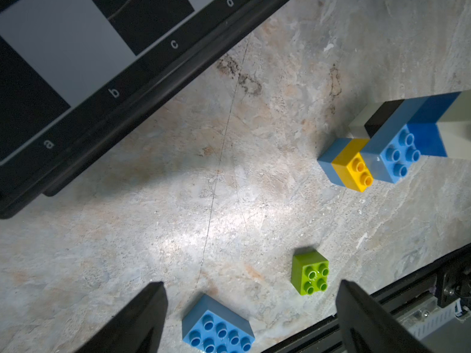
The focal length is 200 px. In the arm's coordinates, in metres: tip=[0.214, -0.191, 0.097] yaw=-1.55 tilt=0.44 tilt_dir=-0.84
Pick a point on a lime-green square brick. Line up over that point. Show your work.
Lime-green square brick: at (311, 269)
Going straight down, the gripper lands at: (216, 219)
Gap right in the picture ≈ 0.088 m
Gap up in the picture ≈ -0.054 m
Picture right, in the arm's axes = (cos(yaw), sin(yaw)) = (cos(-1.55), sin(-1.55)) = (0.021, -1.000)
Picture up, in the arm's axes = (-sin(yaw), cos(yaw)) = (1.000, 0.021)
Move = gap right × picture right + gap up × picture up = 0.088 × (0.021, -1.000) + (-0.054) × (1.000, 0.021) = (-0.052, -0.089) m
New position = tip + move = (0.214, -0.191) + (-0.052, -0.089) = (0.162, -0.280) m
Length of the move = √((-0.052)² + (-0.089)²) = 0.103 m
Lined up to begin with (within 0.02 m)? 0.103 ≥ 0.02, so no
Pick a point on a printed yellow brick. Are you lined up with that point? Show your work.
Printed yellow brick: at (348, 165)
Going straight down, the gripper lands at: (216, 219)
Gap right in the picture ≈ 0.107 m
Gap up in the picture ≈ 0.044 m
Picture right, in the arm's axes = (cos(yaw), sin(yaw)) = (cos(-1.55), sin(-1.55)) = (0.021, -1.000)
Picture up, in the arm's axes = (-sin(yaw), cos(yaw)) = (1.000, 0.021)
Move = gap right × picture right + gap up × picture up = 0.107 × (0.021, -1.000) + 0.044 × (1.000, 0.021) = (0.046, -0.106) m
New position = tip + move = (0.214, -0.191) + (0.046, -0.106) = (0.260, -0.297) m
Length of the move = √(0.046² + (-0.106)²) = 0.116 m
Lined up (within 0.02 m)? 0.116 ≥ 0.02, so no
